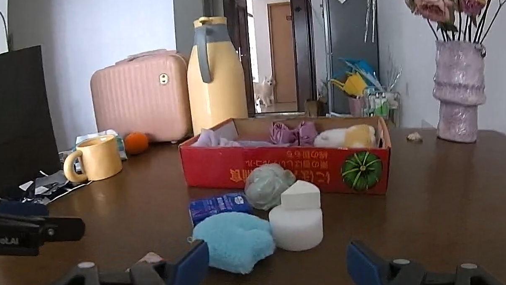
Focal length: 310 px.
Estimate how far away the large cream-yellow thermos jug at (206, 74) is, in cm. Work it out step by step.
True size ≈ 13.2 cm
Edges: (187, 77), (243, 71)
Size in the image = √((243 − 187)² + (77 − 71)²) = 56 px
Distance = focal length × true size / size in the image = 310 × 13.2 / 56 = 73.1 cm
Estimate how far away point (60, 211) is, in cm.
43.8
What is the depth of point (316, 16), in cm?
432.8
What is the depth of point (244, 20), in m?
4.457
